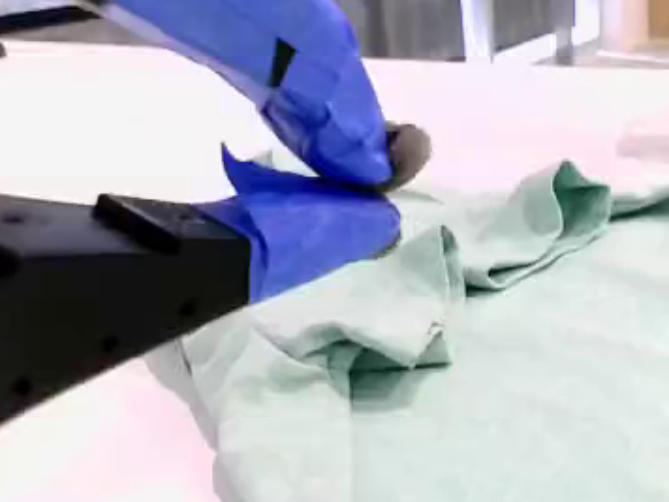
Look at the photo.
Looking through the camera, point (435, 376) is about 9 inches away.
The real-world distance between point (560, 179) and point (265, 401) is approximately 6 inches.
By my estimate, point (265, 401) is 8 inches from the camera.
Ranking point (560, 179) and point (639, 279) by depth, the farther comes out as point (560, 179).
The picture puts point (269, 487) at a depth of 7 inches.
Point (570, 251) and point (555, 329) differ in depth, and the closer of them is point (555, 329).
